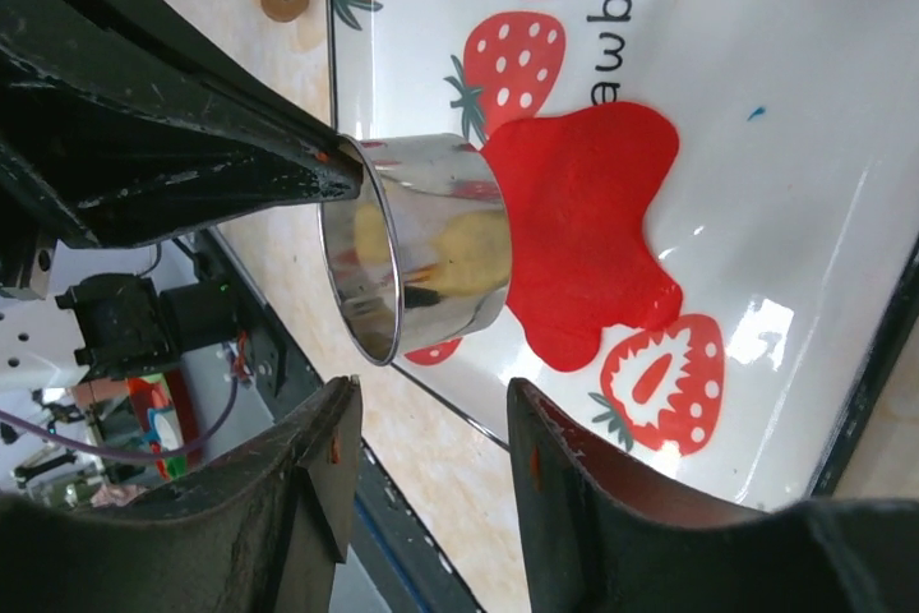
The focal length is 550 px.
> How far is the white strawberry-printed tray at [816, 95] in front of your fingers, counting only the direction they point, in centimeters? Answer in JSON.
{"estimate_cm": 5.4}
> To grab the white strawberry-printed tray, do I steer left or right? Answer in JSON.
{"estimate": "right"}
